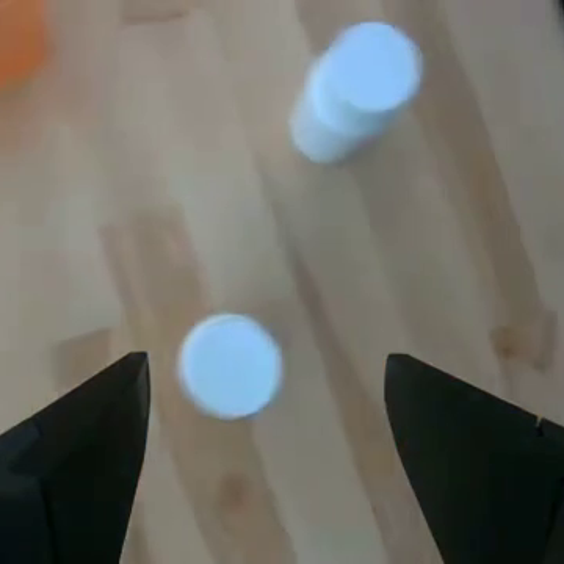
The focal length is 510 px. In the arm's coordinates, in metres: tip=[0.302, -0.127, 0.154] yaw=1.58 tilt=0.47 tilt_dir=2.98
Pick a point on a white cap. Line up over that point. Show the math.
White cap: pixel (231, 357)
Where the gripper would land: (232, 362)
Gap right in the picture ≈ 0.000 m
Gap up in the picture ≈ 0.002 m
Picture right, in the arm's axes = (cos(yaw), sin(yaw)) = (cos(1.58), sin(1.58)) = (-0.009, 1.000)
Picture up, in the arm's axes = (-sin(yaw), cos(yaw)) = (-1.000, -0.009)
Move = gap right × picture right + gap up × picture up = 0.000 × (-0.009, 1.000) + 0.002 × (-1.000, -0.009) = (-0.002, 0.000) m
New position = tip + move = (0.302, -0.127) + (-0.002, 0.000) = (0.300, -0.127) m
Distance to move = √((-0.002)² + 0.000²) = 0.002 m
Already lined up (within 0.02 m)? 0.002 < 0.02, so yes
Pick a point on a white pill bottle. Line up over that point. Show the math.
White pill bottle: pixel (364, 79)
Where the gripper would land: (232, 362)
Gap right in the picture ≈ 0.051 m
Gap up in the picture ≈ 0.111 m
Picture right, in the arm's axes = (cos(yaw), sin(yaw)) = (cos(1.58), sin(1.58)) = (-0.009, 1.000)
Picture up, in the arm's axes = (-sin(yaw), cos(yaw)) = (-1.000, -0.009)
Move = gap right × picture right + gap up × picture up = 0.051 × (-0.009, 1.000) + 0.111 × (-1.000, -0.009) = (-0.111, 0.050) m
New position = tip + move = (0.302, -0.127) + (-0.111, 0.050) = (0.191, -0.077) m
Distance to move = √((-0.111)² + 0.050²) = 0.122 m
Already lined up (within 0.02 m)? 0.122 ≥ 0.02, so no
